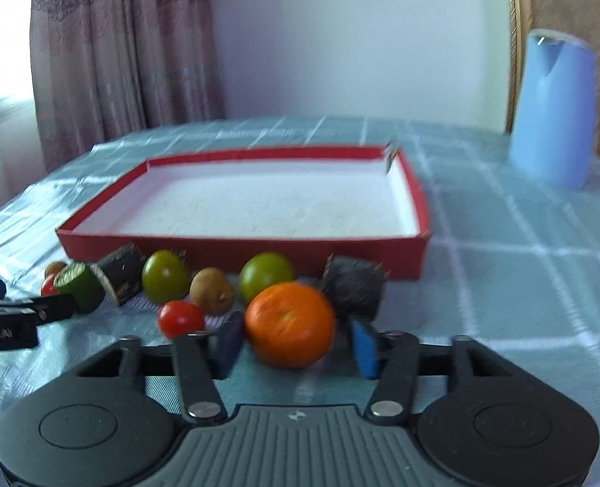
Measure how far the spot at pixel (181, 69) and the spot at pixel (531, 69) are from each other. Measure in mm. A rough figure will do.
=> 1288 millimeters.
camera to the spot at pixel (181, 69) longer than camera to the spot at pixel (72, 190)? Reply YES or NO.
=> YES.
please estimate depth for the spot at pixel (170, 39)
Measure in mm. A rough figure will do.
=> 1024 millimeters.
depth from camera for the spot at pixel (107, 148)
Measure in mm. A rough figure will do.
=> 627 millimeters.
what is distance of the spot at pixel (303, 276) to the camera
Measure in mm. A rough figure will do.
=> 207 millimeters.
